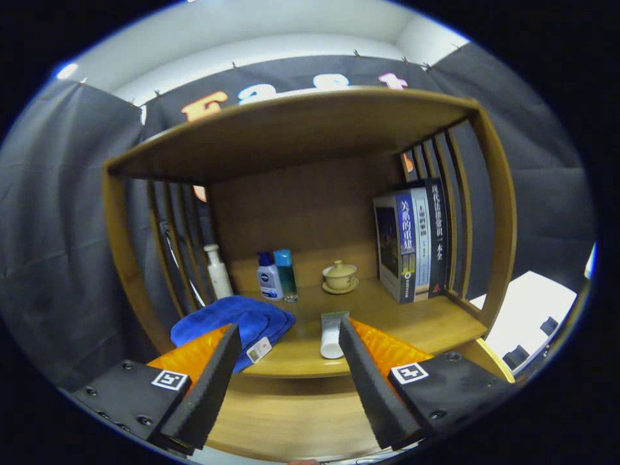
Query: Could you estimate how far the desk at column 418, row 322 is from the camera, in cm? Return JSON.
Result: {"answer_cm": 31.4}
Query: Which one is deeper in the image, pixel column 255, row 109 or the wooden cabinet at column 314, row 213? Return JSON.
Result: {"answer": "wooden cabinet at column 314, row 213"}
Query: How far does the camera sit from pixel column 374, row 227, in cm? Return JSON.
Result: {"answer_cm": 57.6}
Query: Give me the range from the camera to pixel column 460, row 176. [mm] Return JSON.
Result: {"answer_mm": 296}
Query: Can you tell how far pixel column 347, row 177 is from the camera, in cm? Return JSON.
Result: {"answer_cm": 56.2}
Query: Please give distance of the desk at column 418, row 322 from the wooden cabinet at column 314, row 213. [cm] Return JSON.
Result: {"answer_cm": 40.4}
